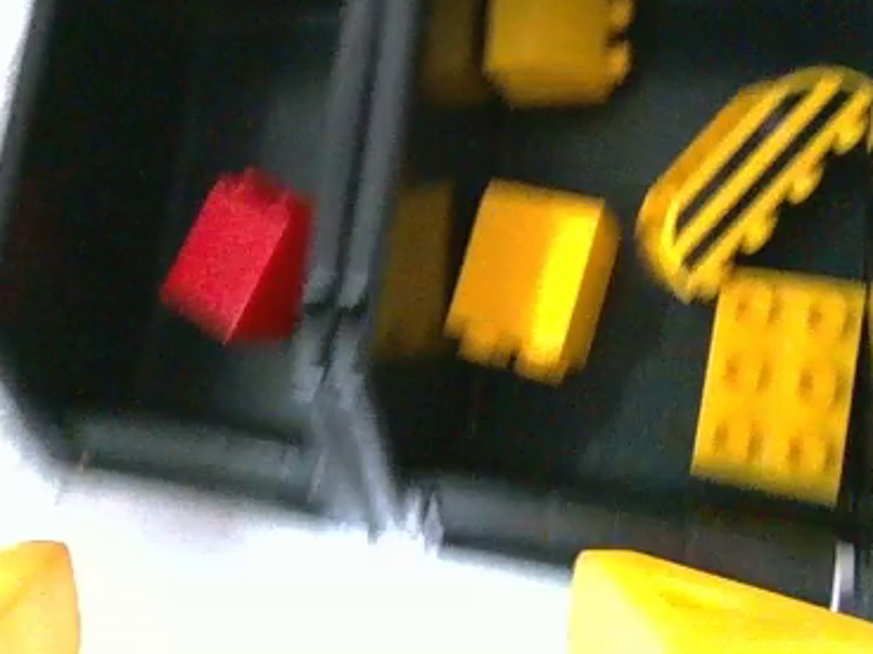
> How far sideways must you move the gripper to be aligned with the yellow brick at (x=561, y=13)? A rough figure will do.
6cm right.
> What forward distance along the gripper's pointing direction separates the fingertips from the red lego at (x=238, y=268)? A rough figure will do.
18cm.
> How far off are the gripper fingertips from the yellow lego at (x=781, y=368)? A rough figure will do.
17cm.
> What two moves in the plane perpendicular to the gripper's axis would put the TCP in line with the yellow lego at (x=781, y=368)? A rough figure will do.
11cm right; 5cm down.
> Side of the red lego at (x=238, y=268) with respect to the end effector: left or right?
Left.
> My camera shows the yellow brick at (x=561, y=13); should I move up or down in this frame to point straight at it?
Up.
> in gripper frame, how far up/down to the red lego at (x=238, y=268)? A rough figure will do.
5cm down.
